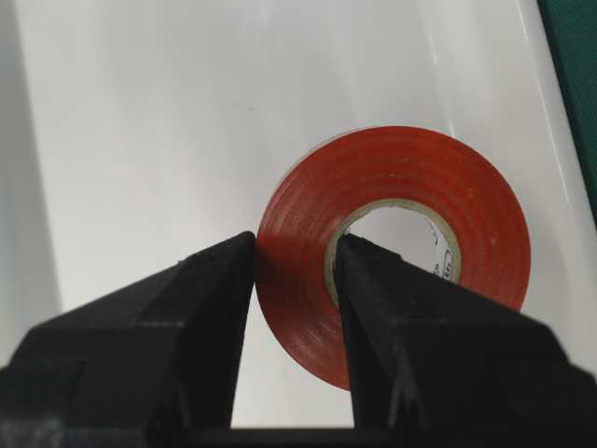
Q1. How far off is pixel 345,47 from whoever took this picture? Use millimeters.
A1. It's about 243 millimeters away.

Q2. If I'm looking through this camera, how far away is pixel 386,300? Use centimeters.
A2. About 10.0 centimeters from the camera.

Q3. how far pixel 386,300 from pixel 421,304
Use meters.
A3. It comes to 0.006 meters.

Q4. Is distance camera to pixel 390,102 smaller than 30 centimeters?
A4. Yes

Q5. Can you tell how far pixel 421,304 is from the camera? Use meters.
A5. 0.097 meters.

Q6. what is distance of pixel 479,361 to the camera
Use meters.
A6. Close to 0.079 meters.

